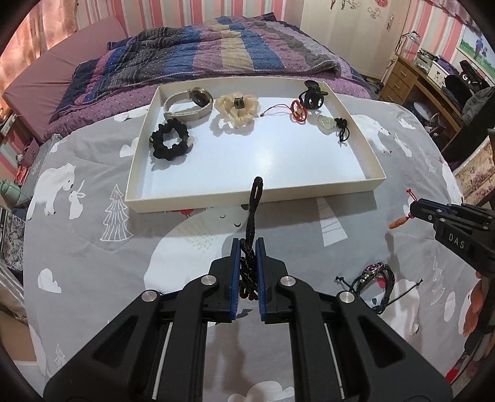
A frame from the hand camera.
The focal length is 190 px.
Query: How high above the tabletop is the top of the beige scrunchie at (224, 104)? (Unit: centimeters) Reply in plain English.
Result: Its top is 3.2 centimetres up.
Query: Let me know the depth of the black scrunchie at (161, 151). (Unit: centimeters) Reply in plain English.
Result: Maybe 22.7 centimetres.
